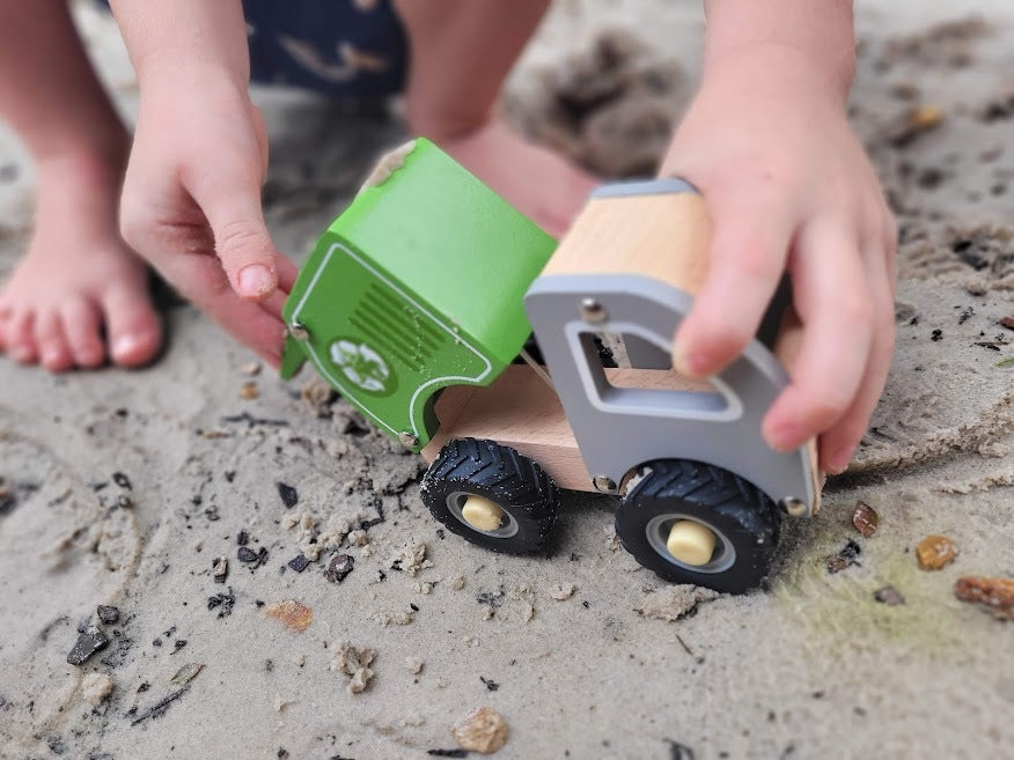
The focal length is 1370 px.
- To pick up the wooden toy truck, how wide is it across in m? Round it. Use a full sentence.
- A grasp on the wooden toy truck requires a jaw opening of about 0.12 meters.
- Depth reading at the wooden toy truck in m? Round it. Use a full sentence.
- The wooden toy truck appears at a camera distance of 0.38 meters.
